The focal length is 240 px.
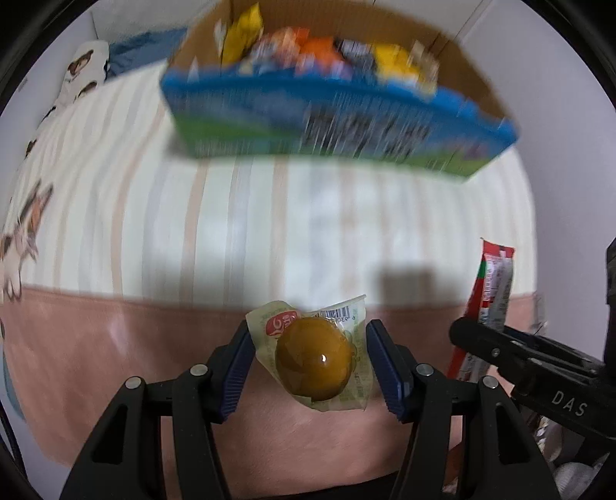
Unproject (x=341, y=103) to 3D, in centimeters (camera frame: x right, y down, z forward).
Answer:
(2.1, -10.0, 12.2)

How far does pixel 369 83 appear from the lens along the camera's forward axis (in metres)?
0.104

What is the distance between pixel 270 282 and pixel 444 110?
0.178 m

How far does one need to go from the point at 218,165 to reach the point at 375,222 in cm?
14.0

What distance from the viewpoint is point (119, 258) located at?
0.493 feet

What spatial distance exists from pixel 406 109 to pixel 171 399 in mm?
197

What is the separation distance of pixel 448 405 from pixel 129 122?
330mm

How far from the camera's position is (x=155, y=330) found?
0.150 metres

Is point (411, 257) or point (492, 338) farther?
point (411, 257)

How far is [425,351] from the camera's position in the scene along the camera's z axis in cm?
18.0

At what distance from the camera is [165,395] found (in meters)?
0.062

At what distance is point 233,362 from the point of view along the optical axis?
83 mm

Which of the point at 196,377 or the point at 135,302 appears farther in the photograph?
the point at 135,302

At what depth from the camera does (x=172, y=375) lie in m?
0.147

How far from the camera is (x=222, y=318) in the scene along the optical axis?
16.0 centimetres

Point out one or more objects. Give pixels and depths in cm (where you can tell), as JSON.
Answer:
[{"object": "red packet", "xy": [491, 292]}, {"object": "clear-wrapped amber jelly snack", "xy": [314, 360]}, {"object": "patterned pillow", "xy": [83, 73]}, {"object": "striped cover", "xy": [193, 231], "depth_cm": 16.5}]

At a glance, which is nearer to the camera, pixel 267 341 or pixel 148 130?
pixel 267 341

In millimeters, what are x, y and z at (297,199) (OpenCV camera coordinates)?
(-8, -50, 180)
